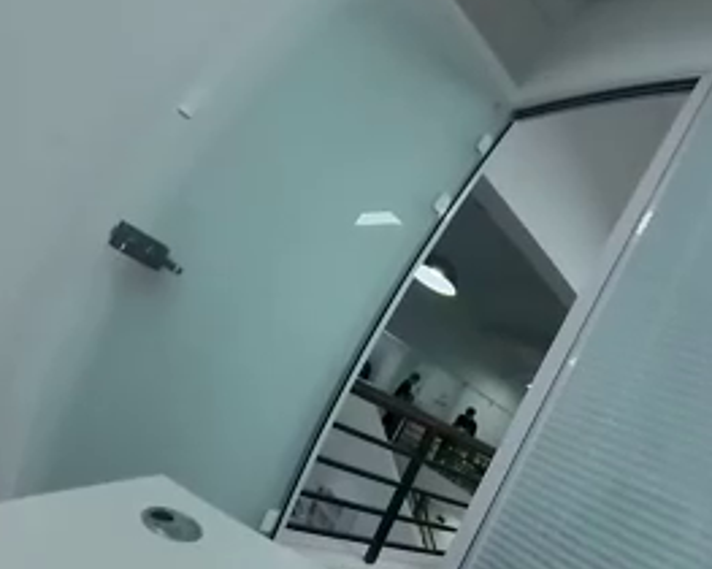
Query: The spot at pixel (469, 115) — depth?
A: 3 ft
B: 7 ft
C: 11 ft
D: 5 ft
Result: D
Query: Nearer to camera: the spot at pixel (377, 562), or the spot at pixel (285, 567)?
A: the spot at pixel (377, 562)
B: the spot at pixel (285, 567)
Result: B
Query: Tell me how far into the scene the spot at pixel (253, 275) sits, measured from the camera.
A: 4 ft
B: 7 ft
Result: A
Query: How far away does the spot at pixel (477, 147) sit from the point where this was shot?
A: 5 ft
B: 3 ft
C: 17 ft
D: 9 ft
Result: A
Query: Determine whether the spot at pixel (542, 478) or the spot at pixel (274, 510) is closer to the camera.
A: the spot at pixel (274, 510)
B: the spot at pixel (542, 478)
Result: B
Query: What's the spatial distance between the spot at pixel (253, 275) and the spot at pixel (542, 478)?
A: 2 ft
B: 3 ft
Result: B
